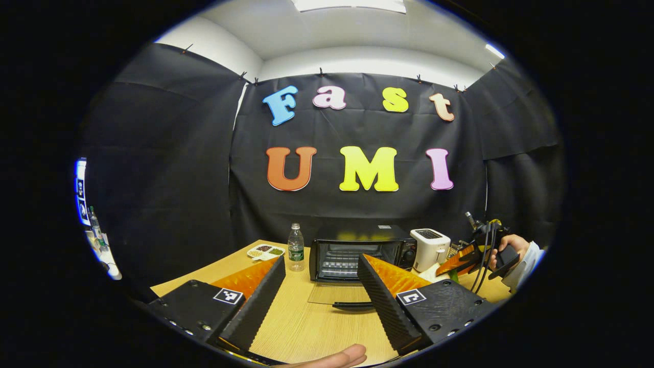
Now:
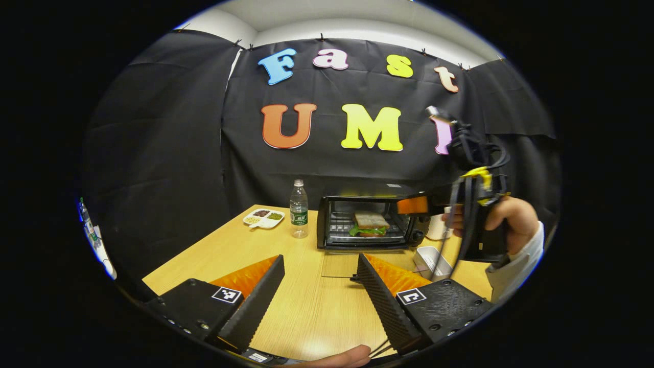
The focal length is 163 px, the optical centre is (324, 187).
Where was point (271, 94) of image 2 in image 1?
[274, 136]
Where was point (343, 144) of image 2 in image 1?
[341, 187]
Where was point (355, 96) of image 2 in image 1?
[352, 138]
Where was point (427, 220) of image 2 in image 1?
[415, 255]
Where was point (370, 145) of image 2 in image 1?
[366, 187]
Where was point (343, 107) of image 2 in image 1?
[341, 150]
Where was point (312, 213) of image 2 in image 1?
[307, 249]
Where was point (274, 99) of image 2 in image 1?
[278, 142]
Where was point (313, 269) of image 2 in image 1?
[304, 297]
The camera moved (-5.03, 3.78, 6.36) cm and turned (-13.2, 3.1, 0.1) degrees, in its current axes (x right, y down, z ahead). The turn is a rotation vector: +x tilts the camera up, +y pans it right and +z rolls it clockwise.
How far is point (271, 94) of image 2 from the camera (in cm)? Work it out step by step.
Match in image 1: (274, 136)
Lens distortion: too large to triangulate
Estimated depth ≈ 73.3 cm
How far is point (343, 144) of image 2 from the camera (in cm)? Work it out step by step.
Match in image 1: (341, 187)
Lens distortion: too large to triangulate
Estimated depth ≈ 79.5 cm
